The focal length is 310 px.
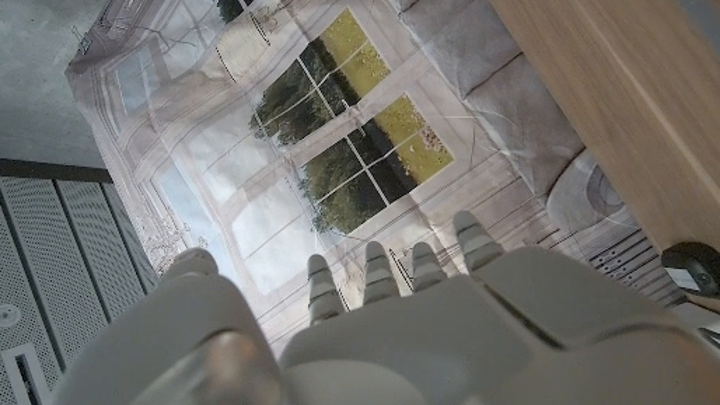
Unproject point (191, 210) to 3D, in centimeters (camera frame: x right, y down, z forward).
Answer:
(-36.2, 1.7, 64.0)

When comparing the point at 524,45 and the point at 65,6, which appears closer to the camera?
the point at 524,45

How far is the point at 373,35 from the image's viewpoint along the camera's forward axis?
0.586m

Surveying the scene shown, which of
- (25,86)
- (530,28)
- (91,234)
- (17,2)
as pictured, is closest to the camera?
(530,28)

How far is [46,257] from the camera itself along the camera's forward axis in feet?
3.557

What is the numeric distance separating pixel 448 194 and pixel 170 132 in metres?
0.592

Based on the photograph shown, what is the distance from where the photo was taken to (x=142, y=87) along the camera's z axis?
0.727 m

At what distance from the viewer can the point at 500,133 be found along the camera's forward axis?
1.672 feet

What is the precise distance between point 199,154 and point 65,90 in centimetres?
91.7

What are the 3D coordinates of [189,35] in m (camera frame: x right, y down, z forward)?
(-0.406, -0.363, 0.734)

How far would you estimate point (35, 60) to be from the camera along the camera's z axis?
3.110 ft

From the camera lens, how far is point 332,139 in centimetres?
57.0

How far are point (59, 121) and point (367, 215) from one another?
1.395 metres

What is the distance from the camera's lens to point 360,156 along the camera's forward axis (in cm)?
55.2

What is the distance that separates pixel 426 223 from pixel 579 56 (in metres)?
0.265

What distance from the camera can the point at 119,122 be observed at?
716mm

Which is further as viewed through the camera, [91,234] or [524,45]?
[91,234]

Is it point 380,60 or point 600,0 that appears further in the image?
point 380,60

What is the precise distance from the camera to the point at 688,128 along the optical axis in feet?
1.022

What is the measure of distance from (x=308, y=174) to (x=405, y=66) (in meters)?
0.242

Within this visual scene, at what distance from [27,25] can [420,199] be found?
1216mm

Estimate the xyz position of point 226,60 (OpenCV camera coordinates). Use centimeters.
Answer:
(-29.5, -28.4, 68.0)

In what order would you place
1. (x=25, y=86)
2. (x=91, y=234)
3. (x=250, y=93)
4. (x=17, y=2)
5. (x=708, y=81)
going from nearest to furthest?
(x=708, y=81) → (x=250, y=93) → (x=17, y=2) → (x=25, y=86) → (x=91, y=234)
